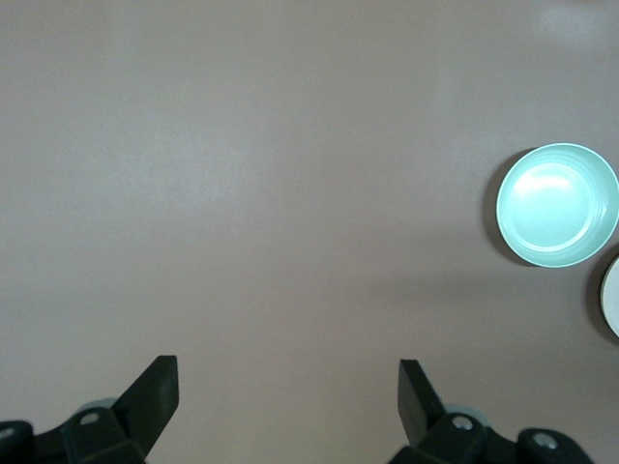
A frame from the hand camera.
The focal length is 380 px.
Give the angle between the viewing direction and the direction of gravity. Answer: 5 degrees.
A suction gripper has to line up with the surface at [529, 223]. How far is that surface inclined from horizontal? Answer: 2 degrees.
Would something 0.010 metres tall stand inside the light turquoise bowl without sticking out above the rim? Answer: Yes.
